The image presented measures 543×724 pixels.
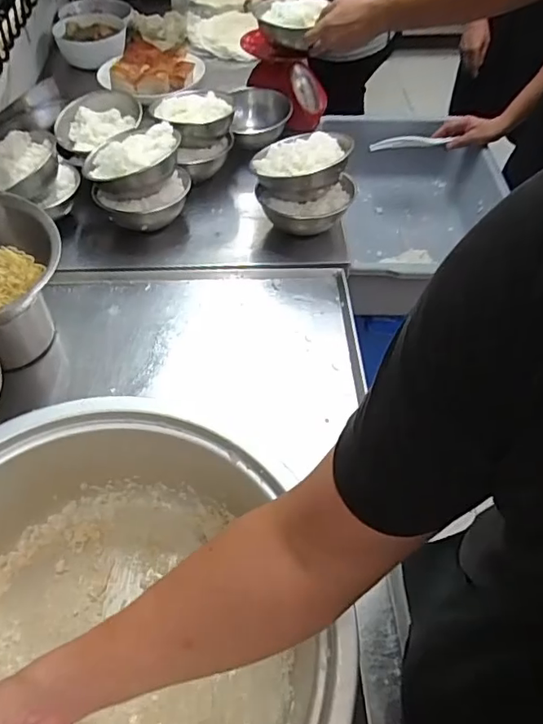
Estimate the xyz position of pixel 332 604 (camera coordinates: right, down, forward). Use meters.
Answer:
(0.042, 0.173, 0.376)

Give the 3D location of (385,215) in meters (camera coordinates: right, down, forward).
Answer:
(0.315, -0.413, 1.555)

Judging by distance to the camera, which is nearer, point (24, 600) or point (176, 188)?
point (24, 600)

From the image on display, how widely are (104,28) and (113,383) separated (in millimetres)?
1124

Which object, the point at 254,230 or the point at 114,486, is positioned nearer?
the point at 114,486

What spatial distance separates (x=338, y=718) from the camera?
40.2 centimetres

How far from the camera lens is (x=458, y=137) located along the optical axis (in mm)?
1372

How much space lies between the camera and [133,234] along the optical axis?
0.93m

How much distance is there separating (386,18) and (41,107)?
25.83 inches

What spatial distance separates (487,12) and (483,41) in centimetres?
96.0

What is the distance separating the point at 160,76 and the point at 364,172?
0.58m

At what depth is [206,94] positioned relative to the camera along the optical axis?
3.425 feet

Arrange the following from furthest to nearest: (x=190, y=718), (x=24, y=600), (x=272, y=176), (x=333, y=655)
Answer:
(x=272, y=176), (x=24, y=600), (x=190, y=718), (x=333, y=655)

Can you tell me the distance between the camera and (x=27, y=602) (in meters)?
0.56

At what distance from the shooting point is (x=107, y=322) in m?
0.84

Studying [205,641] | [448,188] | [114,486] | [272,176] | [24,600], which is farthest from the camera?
[448,188]

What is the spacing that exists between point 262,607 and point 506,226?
0.29 meters

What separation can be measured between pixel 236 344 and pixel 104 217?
33.2 centimetres

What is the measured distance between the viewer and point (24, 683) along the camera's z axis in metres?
0.39

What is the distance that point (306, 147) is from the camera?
0.92 m

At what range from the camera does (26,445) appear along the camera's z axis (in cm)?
51.7

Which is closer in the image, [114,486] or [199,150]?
[114,486]

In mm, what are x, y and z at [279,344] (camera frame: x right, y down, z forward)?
(9, -26, 850)
